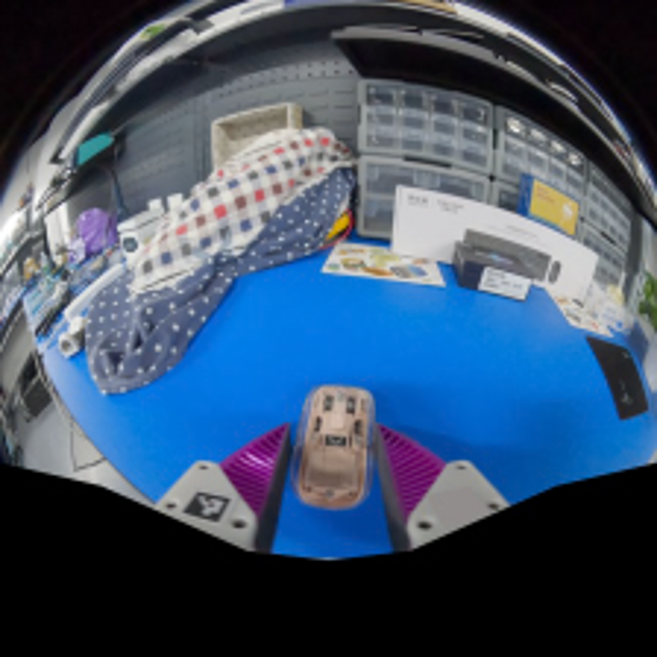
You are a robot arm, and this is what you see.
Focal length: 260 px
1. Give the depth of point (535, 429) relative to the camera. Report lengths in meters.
0.178 meters
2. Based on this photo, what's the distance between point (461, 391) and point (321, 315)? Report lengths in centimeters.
19.7 centimeters
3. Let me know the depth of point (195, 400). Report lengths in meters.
0.223 meters
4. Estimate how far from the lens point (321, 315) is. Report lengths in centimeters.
33.6 centimeters
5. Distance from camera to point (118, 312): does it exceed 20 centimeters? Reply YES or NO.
YES
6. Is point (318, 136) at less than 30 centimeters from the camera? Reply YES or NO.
NO
